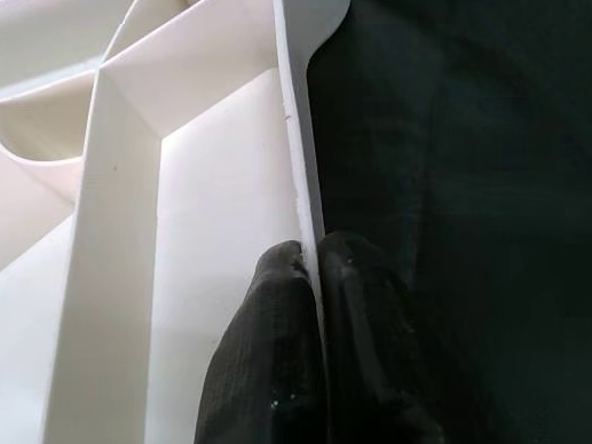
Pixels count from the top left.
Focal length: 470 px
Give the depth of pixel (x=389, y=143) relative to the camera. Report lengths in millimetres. 138
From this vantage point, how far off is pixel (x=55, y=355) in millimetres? 105
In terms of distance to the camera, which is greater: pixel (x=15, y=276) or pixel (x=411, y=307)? pixel (x=15, y=276)
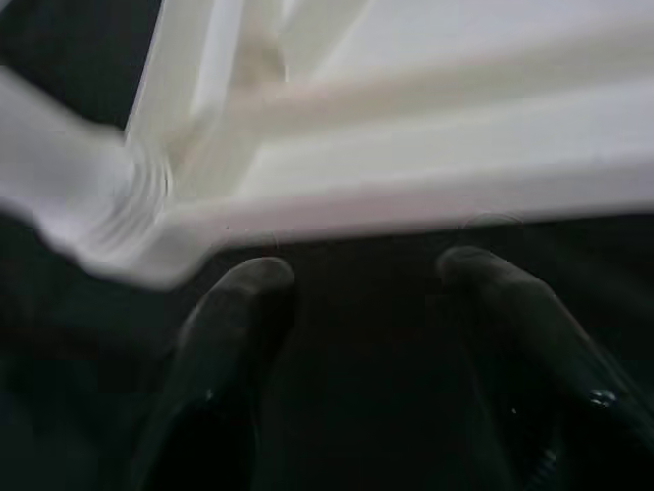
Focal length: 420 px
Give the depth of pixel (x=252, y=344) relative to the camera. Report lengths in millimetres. 66
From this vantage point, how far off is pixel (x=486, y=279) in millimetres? 80
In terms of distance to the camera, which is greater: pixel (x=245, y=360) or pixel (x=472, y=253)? pixel (x=472, y=253)
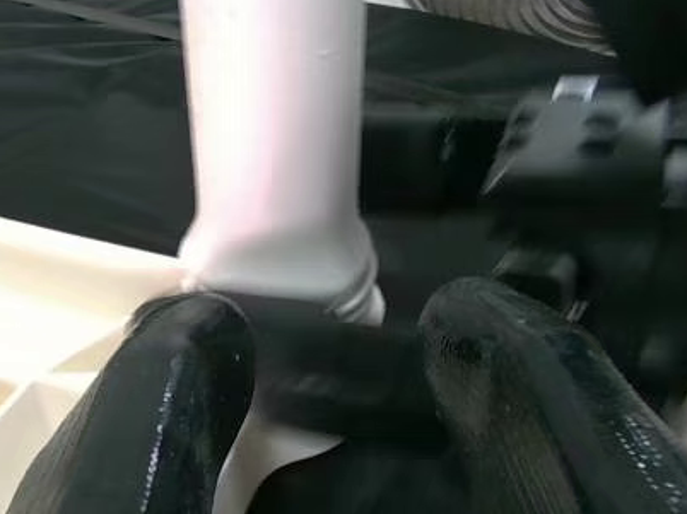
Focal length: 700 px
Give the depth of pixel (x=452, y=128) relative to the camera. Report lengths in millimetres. 159
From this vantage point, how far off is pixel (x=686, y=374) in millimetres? 114
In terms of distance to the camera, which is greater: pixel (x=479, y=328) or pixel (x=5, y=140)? pixel (x=5, y=140)
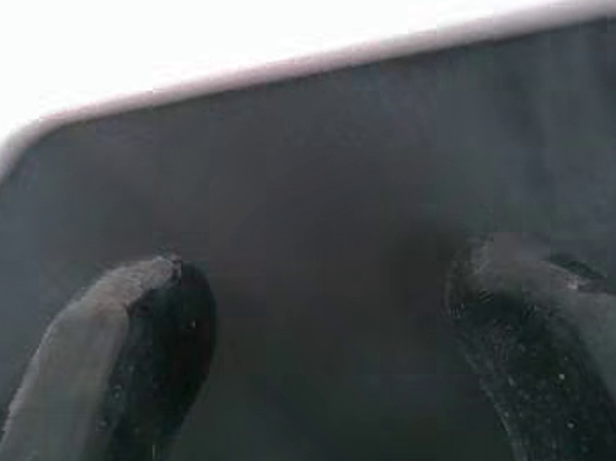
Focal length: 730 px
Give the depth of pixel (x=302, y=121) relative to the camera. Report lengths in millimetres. 114
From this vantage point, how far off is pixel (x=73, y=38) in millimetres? 115
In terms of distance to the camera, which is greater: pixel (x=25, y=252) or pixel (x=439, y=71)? pixel (x=25, y=252)
